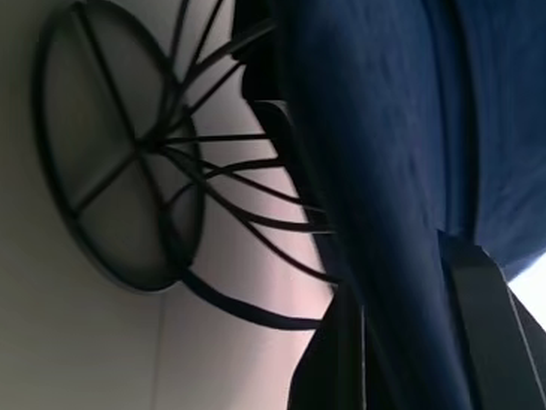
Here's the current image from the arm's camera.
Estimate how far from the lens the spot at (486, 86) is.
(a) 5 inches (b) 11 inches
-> (a) 5 inches
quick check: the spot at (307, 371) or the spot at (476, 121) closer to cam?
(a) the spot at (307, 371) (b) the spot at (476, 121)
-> (a) the spot at (307, 371)
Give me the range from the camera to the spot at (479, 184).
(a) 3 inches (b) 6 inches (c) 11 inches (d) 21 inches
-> (b) 6 inches
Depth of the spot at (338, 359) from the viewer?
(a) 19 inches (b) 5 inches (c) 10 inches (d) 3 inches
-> (d) 3 inches
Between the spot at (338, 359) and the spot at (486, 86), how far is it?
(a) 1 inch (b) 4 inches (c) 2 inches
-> (b) 4 inches
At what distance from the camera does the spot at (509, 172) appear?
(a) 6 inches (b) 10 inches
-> (a) 6 inches
